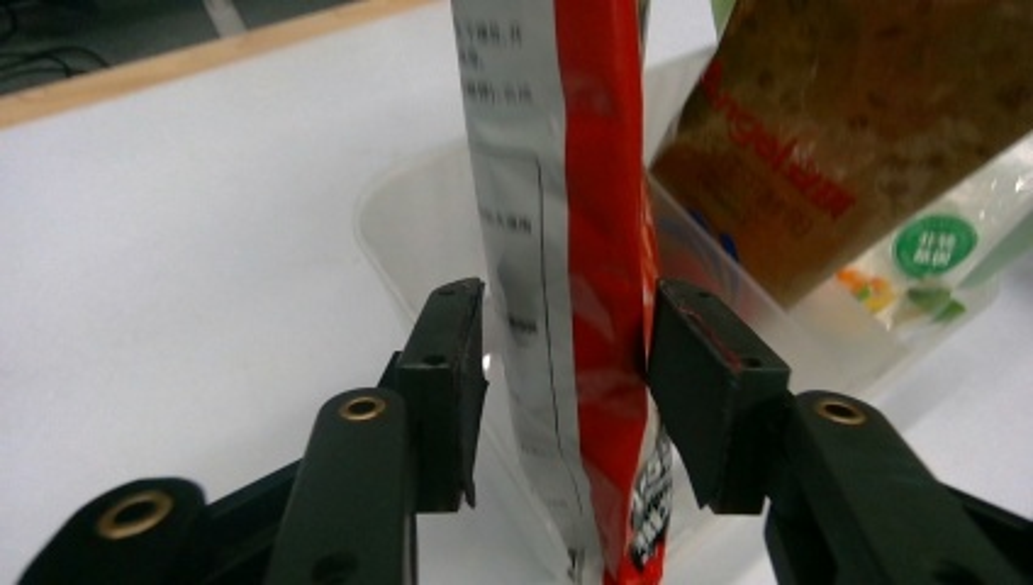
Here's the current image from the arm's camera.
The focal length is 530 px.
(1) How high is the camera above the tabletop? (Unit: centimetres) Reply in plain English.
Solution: It's 22.2 cm up.
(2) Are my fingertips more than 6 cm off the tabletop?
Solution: Yes
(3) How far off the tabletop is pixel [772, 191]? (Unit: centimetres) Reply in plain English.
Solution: It's 9.9 cm up.
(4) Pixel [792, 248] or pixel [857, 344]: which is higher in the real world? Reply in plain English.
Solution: Pixel [792, 248] is higher.
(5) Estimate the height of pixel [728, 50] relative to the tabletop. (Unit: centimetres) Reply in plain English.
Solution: It's 12.6 cm up.
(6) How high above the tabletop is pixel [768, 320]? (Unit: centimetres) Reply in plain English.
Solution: It's 6.1 cm up.
